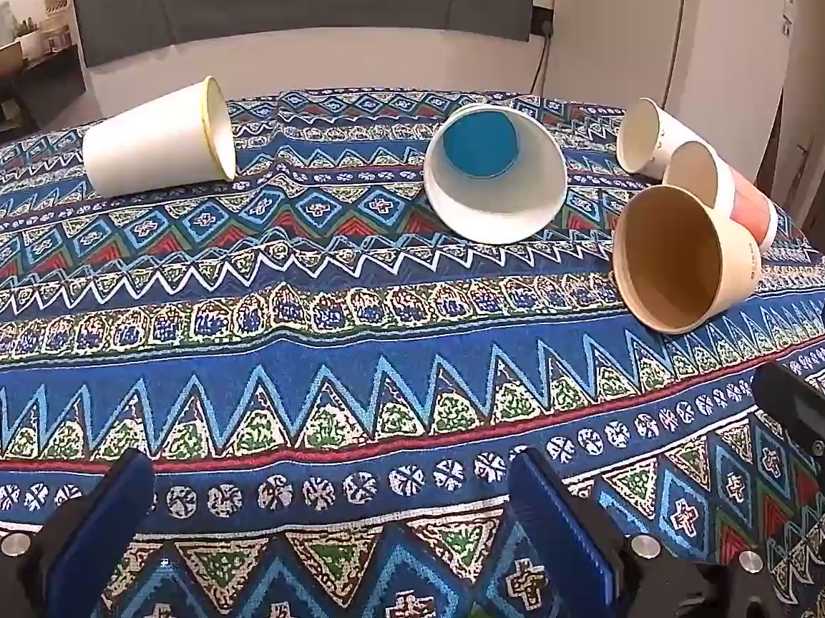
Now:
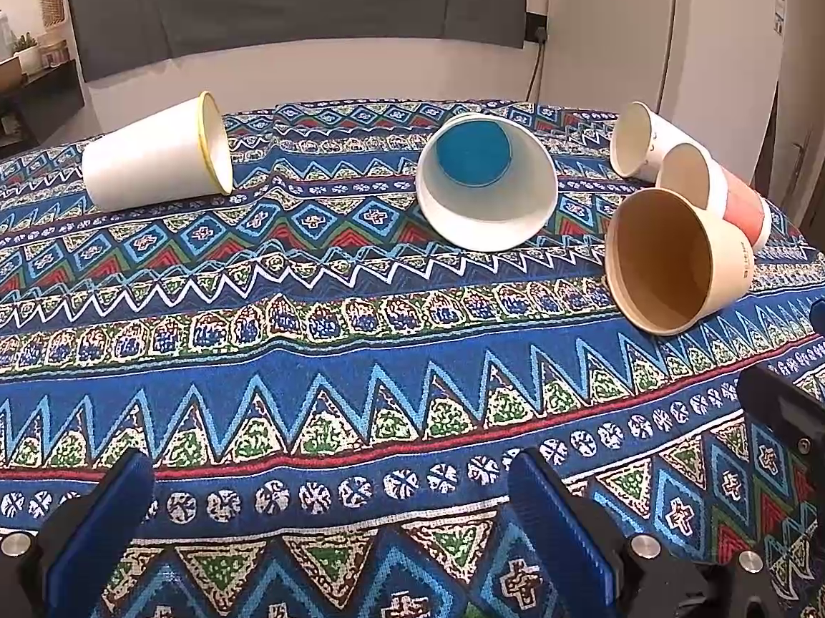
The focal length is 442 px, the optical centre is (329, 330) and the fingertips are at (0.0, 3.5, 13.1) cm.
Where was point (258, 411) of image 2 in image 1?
[261, 403]
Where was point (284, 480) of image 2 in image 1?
[287, 475]
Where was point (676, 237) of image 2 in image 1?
[684, 236]
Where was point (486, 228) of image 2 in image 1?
[493, 220]
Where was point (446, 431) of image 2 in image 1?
[452, 427]
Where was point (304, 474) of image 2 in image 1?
[308, 469]
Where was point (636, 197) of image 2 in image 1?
[645, 194]
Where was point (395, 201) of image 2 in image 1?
[401, 191]
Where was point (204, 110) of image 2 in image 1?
[208, 95]
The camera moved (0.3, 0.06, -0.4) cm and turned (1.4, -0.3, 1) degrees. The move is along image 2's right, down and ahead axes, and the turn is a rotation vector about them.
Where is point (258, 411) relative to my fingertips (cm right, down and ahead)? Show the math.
In image 1: (261, 403)
Lens distortion: small
Without the rotation = (261, 403) rotated by (-1.4, 0.3, -1) degrees = (264, 415)
Disparity in x = 264 − 258 = 6 px, too small to triangulate
Depth ≈ 16.0 cm
Right of the camera = (x − centre x) × depth ÷ focal length = (258 − 329) × 16.0 ÷ 442 = -2.6 cm
Down from the camera = (y − centre y) × depth ÷ focal length = (411 − 330) × 16.0 ÷ 442 = 2.9 cm
Offset = (right, down, depth) − fingertips = (-2.6, 2.9, 16.0) − (0.0, 3.5, 13.1) = (-2.6, -0.6, 2.9) cm
Would the fingertips close on that exact spot? no
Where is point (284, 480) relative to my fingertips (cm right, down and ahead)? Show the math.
In image 1: (287, 475)
Lens distortion: small
Without the rotation = (287, 475) rotated by (-1.4, 0.3, -1) degrees = (292, 488)
Disparity in x = 292 − 284 = 8 px, too small to triangulate
Depth ≈ 13.9 cm
Right of the camera ≈ -1.5 cm
Down from the camera ≈ 4.9 cm
Offset = (right, down, depth) − fingertips = (-1.5, 4.9, 13.9) − (0.0, 3.5, 13.1) = (-1.5, 1.4, 0.8) cm
Would the fingertips close on that exact spot? maybe
